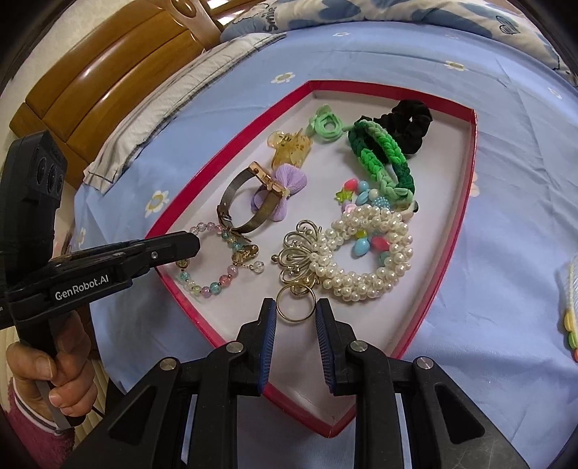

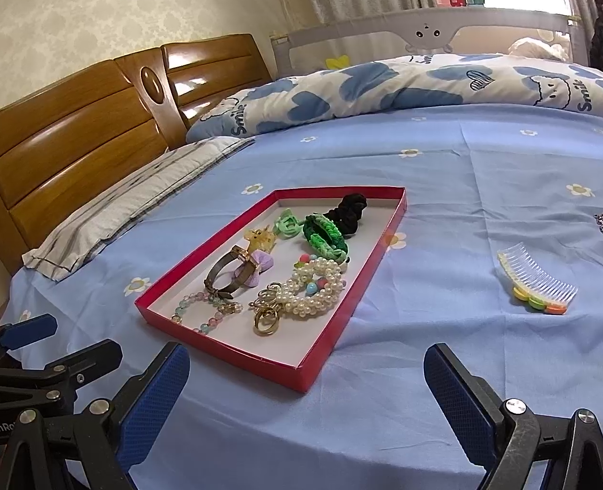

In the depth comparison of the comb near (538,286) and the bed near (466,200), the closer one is the comb.
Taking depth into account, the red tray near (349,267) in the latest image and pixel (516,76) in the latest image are 94.9cm apart.
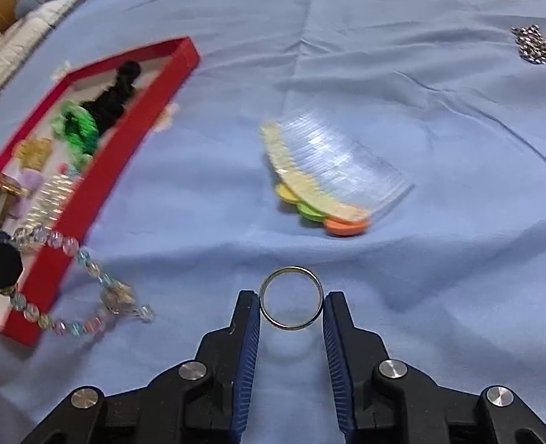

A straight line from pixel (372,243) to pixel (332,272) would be 2.2cm long.
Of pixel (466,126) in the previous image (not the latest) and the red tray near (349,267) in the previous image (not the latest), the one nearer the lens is the red tray near (349,267) in the previous image (not the latest).
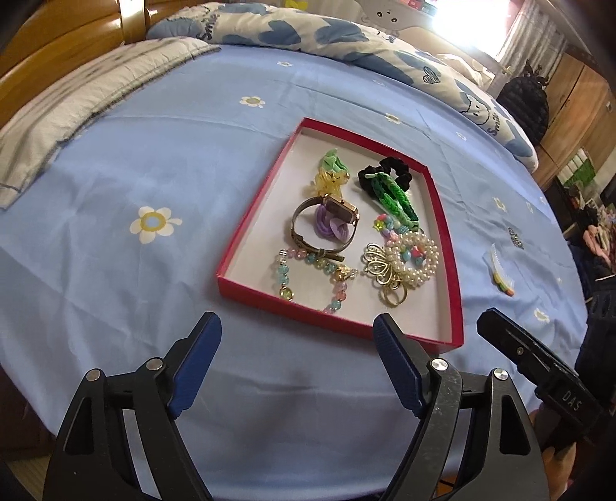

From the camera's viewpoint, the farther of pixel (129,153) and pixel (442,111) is pixel (442,111).
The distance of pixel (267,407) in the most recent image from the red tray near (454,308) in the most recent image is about 18.7cm.
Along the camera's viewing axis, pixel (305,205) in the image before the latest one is 17.3cm out.
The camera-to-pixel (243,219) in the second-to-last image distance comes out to 19.0cm.
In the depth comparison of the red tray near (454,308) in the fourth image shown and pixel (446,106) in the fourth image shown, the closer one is the red tray near (454,308) in the fourth image shown.
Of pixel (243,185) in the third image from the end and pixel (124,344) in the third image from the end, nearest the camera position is pixel (124,344) in the third image from the end.
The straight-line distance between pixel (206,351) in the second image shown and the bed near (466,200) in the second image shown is 35.5cm.
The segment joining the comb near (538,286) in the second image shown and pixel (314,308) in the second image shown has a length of 20.0cm.
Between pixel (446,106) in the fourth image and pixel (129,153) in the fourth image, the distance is 103.9cm.
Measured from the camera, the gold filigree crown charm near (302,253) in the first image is 14.6cm away.
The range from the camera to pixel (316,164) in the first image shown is 19.1cm.
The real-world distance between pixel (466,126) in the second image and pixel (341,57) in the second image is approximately 124.1cm.
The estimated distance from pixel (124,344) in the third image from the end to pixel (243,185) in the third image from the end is 43.4cm.
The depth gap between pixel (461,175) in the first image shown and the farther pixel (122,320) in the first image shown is 4.8cm.
